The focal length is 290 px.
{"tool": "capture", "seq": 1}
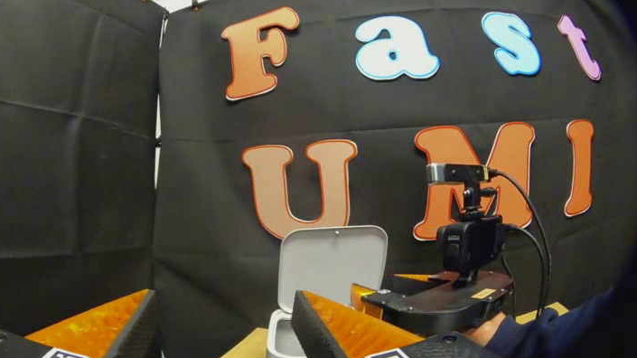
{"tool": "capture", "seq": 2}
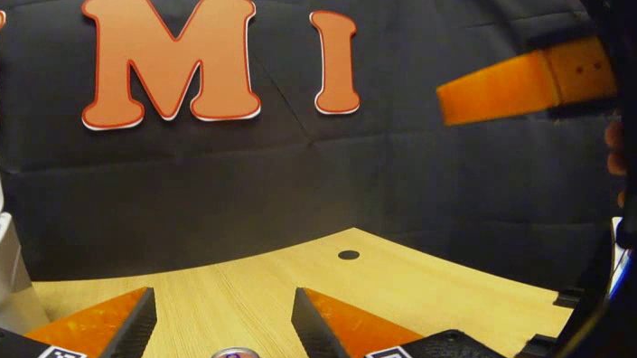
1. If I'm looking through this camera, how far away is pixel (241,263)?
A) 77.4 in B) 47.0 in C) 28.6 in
C
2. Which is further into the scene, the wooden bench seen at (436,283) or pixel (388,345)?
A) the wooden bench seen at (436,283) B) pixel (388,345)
A
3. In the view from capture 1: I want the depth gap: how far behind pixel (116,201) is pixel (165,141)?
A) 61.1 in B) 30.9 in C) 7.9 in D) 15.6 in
C
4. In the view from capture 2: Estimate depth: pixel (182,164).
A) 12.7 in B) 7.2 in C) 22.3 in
C
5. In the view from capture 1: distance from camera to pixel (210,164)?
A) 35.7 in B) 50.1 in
A
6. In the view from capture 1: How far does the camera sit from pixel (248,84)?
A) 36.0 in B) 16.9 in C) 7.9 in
A
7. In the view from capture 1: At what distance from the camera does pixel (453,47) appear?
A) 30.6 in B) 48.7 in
A
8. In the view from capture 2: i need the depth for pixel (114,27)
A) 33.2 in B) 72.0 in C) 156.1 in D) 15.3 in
D
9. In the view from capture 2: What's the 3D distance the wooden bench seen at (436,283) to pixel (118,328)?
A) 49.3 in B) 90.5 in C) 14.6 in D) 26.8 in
D
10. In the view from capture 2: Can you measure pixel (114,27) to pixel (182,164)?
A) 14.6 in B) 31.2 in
A
